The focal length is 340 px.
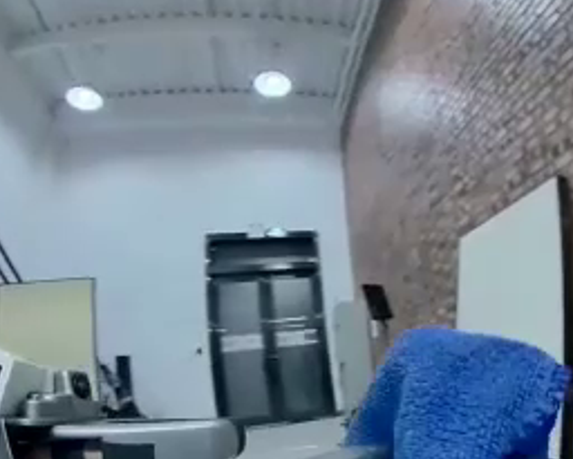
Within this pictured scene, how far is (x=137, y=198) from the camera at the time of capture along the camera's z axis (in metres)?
6.206

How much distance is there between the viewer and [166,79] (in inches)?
251.06

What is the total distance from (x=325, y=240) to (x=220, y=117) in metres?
3.017

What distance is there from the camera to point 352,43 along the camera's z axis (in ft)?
16.784

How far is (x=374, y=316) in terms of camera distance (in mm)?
3093

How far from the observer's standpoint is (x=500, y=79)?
1.580 meters

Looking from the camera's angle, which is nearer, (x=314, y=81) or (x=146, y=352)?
(x=146, y=352)

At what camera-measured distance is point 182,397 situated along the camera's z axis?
207.23 inches

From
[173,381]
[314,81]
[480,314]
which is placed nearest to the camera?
[480,314]

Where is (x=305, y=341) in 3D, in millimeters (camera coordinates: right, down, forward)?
(249, 1862, 5647)

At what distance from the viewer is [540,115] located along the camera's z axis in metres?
1.257

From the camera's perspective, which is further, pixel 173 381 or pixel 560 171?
pixel 173 381

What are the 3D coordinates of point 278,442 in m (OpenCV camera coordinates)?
(-0.283, 2.757, 4.140)

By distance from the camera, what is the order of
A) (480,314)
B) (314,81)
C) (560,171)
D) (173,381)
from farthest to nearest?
(314,81) → (173,381) → (480,314) → (560,171)

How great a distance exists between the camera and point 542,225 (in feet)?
3.702

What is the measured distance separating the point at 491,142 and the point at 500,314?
1.008 meters

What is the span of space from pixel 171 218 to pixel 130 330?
1.898 m

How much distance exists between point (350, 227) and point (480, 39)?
4.295 m

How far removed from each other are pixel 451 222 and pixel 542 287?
3.789 feet

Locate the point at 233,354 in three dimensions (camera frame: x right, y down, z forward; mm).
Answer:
(-932, 1982, 5564)

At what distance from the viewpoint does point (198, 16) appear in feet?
17.118

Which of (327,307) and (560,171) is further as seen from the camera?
(327,307)

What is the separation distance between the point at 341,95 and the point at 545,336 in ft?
19.490
